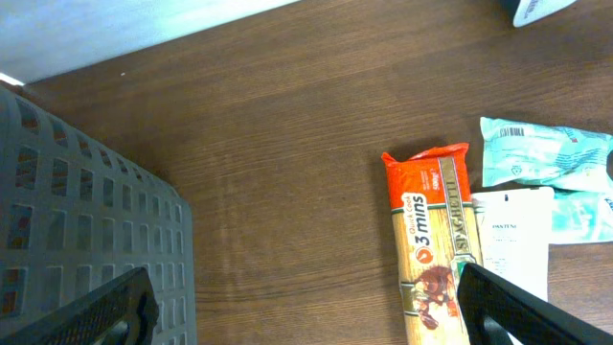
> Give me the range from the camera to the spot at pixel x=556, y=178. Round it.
The depth is 31 centimeters.
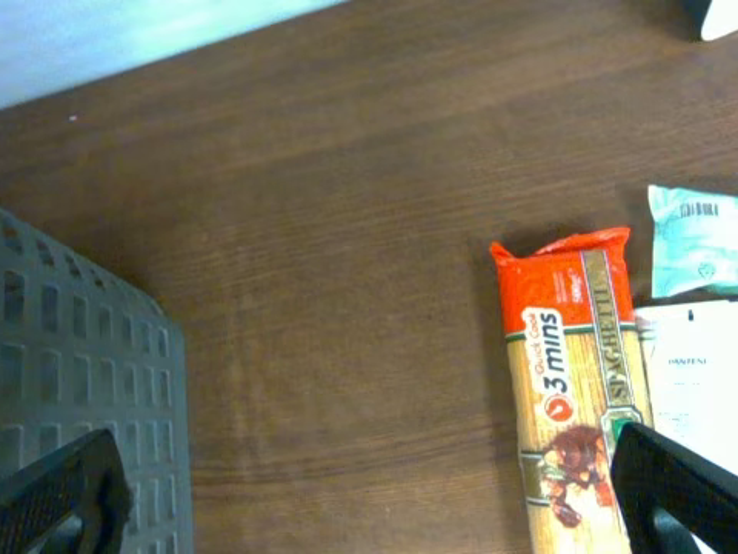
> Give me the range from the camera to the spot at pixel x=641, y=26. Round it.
The depth is 41 centimeters.
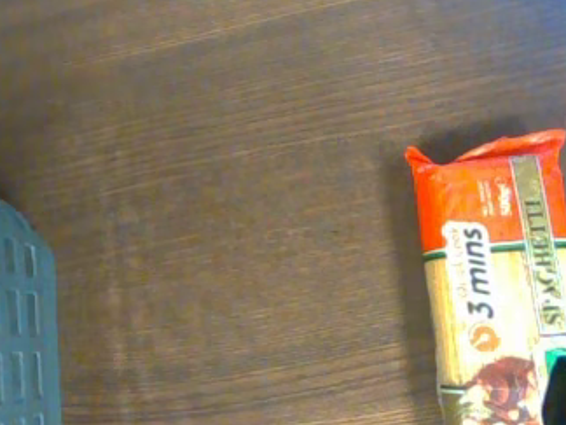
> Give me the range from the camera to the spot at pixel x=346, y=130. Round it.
The depth is 39 centimeters.
